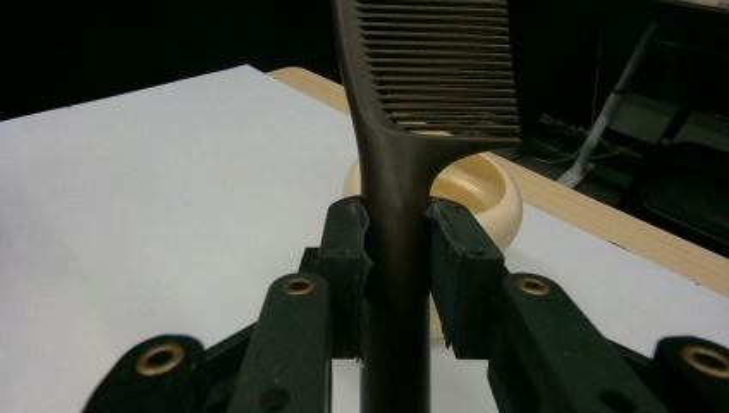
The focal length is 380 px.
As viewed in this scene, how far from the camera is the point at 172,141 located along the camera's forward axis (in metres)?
0.398

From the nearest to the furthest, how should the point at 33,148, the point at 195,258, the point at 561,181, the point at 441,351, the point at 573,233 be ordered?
the point at 441,351 → the point at 195,258 → the point at 573,233 → the point at 33,148 → the point at 561,181

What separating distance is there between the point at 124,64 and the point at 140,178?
961mm

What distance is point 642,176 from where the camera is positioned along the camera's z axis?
833 millimetres

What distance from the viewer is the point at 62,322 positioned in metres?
0.231

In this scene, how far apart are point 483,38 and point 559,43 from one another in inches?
62.28

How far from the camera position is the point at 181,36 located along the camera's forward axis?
117.3 centimetres

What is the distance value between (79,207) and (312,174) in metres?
0.198

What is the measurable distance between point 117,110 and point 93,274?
10.29 inches

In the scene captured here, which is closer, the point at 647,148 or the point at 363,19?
the point at 363,19

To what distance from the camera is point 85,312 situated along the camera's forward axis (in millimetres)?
237

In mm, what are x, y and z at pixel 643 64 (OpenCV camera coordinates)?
(939, -474, 1244)

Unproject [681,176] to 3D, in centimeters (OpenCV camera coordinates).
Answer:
(71.8, -6.7, 83.8)

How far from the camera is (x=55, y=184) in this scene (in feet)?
1.083

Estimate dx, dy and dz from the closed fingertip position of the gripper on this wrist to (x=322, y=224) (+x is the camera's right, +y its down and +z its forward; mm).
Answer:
(-44, 9, 203)

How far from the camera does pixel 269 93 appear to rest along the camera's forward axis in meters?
0.506

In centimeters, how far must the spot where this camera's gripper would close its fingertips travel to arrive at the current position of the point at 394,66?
4.7

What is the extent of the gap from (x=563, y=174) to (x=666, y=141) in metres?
0.899

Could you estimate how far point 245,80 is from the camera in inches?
21.07

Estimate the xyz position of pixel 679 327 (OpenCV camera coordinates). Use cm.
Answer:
(21.8, 8.4, 25.6)

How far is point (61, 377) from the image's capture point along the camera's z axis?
20.5 cm

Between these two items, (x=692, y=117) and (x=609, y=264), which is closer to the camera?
(x=609, y=264)

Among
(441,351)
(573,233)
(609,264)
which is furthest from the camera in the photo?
(573,233)

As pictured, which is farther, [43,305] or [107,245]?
[107,245]

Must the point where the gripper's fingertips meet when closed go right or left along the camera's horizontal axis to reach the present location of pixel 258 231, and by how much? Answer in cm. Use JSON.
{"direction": "left", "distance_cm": 9.4}

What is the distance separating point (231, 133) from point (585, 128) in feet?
5.759

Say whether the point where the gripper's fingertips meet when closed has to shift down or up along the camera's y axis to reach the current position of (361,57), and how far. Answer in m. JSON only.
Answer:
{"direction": "up", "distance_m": 0.041}
